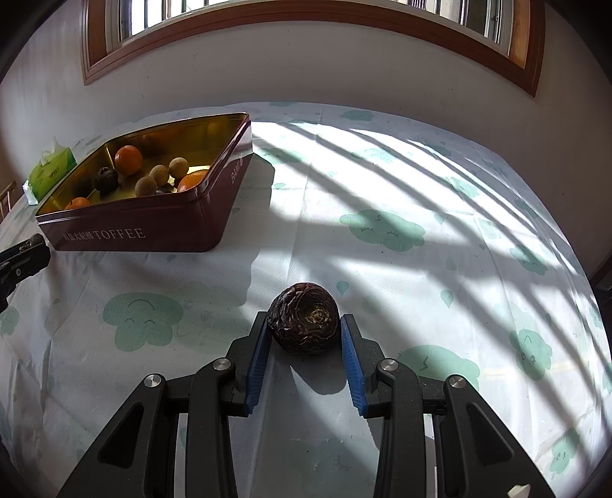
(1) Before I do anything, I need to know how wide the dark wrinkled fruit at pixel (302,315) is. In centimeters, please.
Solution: approximately 3.4 cm
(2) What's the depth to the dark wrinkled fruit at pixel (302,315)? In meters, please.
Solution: approximately 0.108 m
